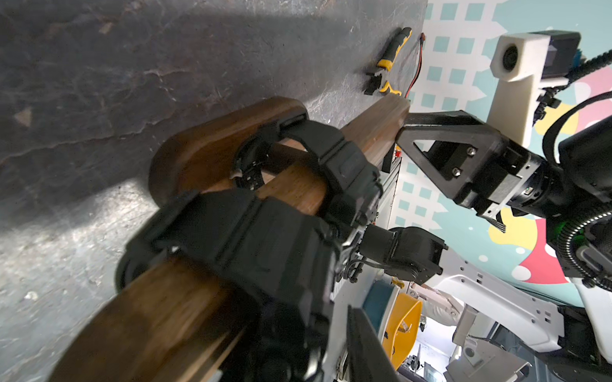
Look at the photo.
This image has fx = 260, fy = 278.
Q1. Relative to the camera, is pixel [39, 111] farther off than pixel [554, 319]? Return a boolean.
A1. false

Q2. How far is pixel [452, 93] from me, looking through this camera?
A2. approx. 607mm

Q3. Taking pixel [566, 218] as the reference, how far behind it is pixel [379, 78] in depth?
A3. approx. 96mm

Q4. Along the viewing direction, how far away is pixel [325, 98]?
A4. approx. 268mm

